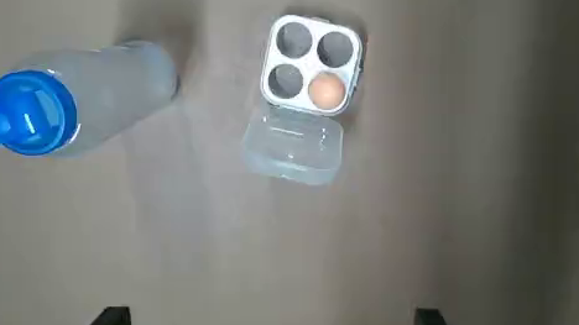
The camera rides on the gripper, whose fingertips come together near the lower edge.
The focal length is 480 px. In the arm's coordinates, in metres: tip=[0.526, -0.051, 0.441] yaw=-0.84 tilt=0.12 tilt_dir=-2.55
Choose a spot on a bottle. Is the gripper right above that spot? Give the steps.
Bottle: at (76, 98)
Spot straight below the gripper: (306, 114)
Offset right in the picture ≈ -0.172 m
Offset up in the picture ≈ 0.045 m
Picture right, in the arm's axes = (cos(yaw), sin(yaw)) = (cos(-0.84), sin(-0.84)) = (0.667, -0.745)
Picture up, in the arm's axes = (-sin(yaw), cos(yaw)) = (0.745, 0.667)
Move = offset right × picture right + offset up × picture up = -0.172 × (0.667, -0.745) + 0.045 × (0.745, 0.667) = (-0.081, 0.158) m
Goal = tip + move = (0.526, -0.051) + (-0.081, 0.158) = (0.445, 0.107) m
Distance to move = √((-0.081)² + 0.158²) = 0.178 m
Lined up (within 0.02 m)? 0.178 ≥ 0.02, so no
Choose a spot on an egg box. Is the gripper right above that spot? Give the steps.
Egg box: at (313, 63)
Spot straight below the gripper: (306, 114)
Offset right in the picture ≈ 0.009 m
Offset up in the picture ≈ 0.059 m
Picture right, in the arm's axes = (cos(yaw), sin(yaw)) = (cos(-0.84), sin(-0.84)) = (0.667, -0.745)
Picture up, in the arm's axes = (-sin(yaw), cos(yaw)) = (0.745, 0.667)
Move = offset right × picture right + offset up × picture up = 0.009 × (0.667, -0.745) + 0.059 × (0.745, 0.667) = (0.050, 0.033) m
Goal = tip + move = (0.526, -0.051) + (0.050, 0.033) = (0.576, -0.018) m
Distance to move = √(0.050² + 0.033²) = 0.060 m
Lined up (within 0.02 m)? 0.060 ≥ 0.02, so no
